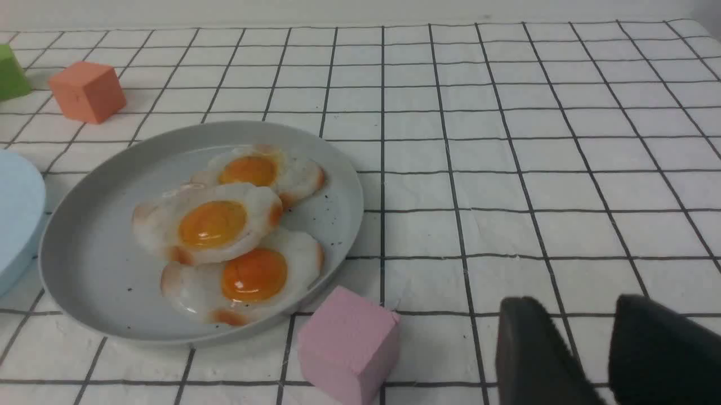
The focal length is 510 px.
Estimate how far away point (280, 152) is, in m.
0.361
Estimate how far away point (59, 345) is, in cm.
26.3
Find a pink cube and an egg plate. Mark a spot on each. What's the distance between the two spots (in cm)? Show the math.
Pink cube: at (348, 343), depth ≈ 22.0 cm
Egg plate: at (84, 252), depth ≈ 30.0 cm
Offset in the image plane ≈ 16.1 cm
Depth offset = 30.0 − 22.0 = 8.0 cm
Distance = √(offset in the image plane² + depth offset²) = √(16.1² + 8.0²) = 18.0 cm
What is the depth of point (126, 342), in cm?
24.3
